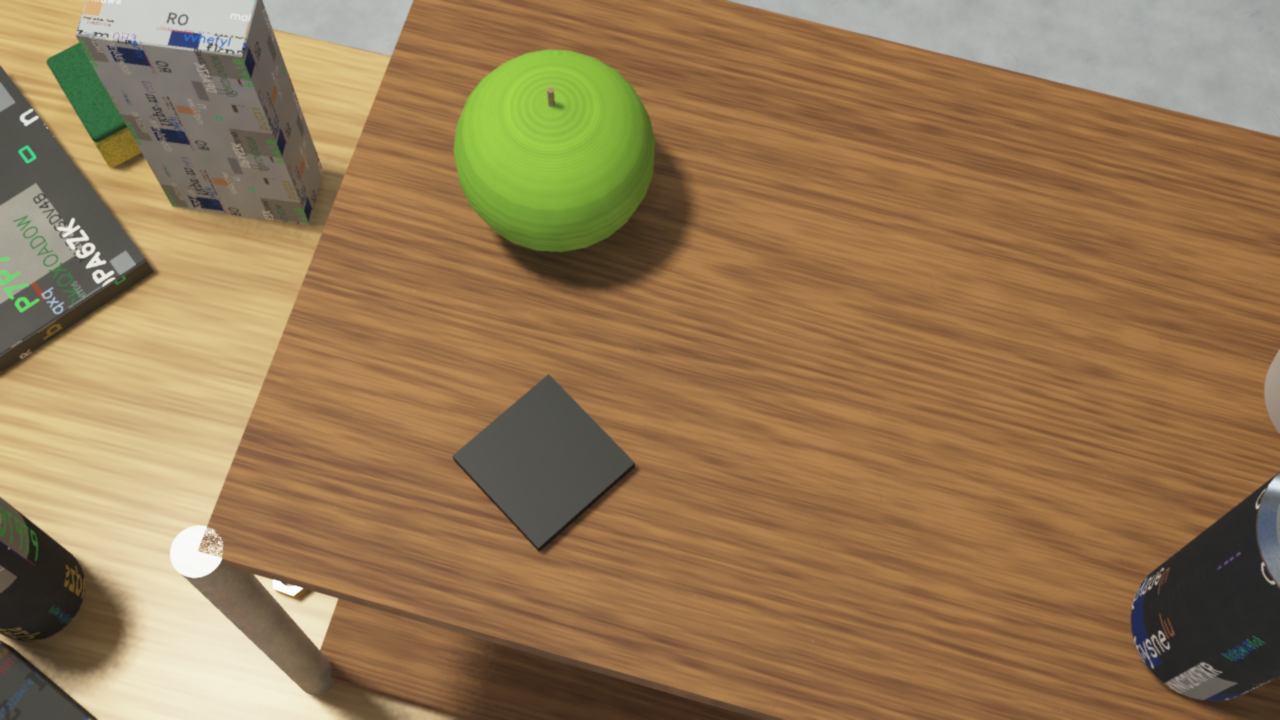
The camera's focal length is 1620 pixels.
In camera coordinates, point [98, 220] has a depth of 91.6cm.
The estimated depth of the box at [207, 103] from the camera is 81.3cm.
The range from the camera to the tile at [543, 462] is 60.9cm.
